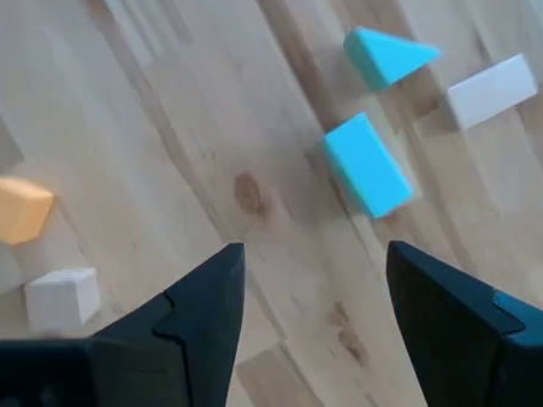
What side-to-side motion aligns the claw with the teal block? 41 mm right, more or less.
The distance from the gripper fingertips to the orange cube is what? 207 mm away.
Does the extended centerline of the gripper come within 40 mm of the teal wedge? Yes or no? no
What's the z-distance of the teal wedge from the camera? It's roughly 239 mm from the lens.
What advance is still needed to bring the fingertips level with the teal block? It's 135 mm.
